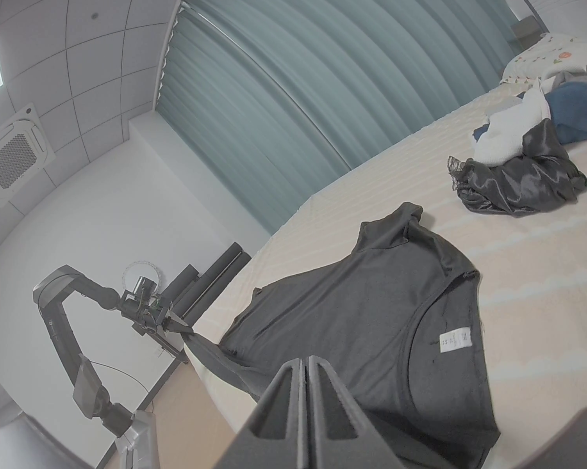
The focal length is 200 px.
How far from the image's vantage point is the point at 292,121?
5.512ft

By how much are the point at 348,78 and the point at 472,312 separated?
5.340 feet

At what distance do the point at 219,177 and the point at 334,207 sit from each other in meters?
2.327

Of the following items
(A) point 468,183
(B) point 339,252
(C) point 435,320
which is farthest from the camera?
(B) point 339,252

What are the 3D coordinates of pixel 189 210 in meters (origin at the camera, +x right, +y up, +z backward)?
(-1.438, 0.352, -2.649)

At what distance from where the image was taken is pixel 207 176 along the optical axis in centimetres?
266.8

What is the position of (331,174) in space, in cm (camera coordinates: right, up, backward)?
(34.6, 55.6, -183.2)

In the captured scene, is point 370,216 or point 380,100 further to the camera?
point 380,100

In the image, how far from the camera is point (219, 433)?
2.445 feet

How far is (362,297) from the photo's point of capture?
297 mm

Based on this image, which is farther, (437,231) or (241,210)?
(241,210)

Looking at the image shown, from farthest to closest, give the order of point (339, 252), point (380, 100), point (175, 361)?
point (175, 361) > point (380, 100) > point (339, 252)

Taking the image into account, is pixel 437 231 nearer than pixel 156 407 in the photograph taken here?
Yes

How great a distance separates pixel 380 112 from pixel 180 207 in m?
2.590

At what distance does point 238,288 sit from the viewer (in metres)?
0.920

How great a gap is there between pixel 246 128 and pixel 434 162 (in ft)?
6.362

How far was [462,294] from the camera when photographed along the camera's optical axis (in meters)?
0.176

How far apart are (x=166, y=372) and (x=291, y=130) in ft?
10.040

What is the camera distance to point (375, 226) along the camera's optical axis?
0.413 meters

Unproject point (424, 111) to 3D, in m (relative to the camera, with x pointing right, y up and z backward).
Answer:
(0.871, 0.857, -1.116)

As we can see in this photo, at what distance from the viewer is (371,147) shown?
1.478 meters

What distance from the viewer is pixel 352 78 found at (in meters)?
1.223

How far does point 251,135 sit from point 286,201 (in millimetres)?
826
